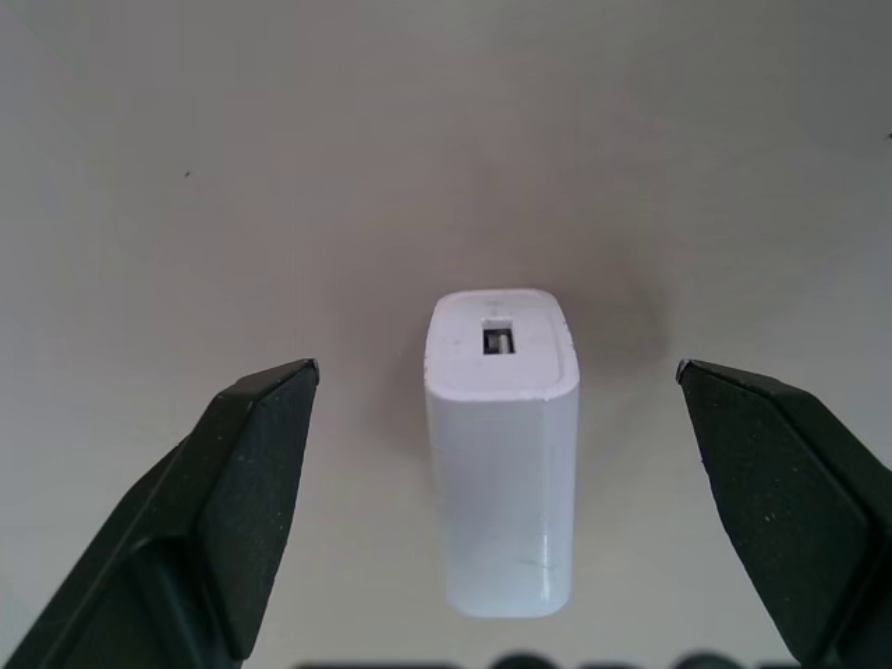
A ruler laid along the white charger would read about 0.064m.
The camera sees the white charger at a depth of 0.089m.
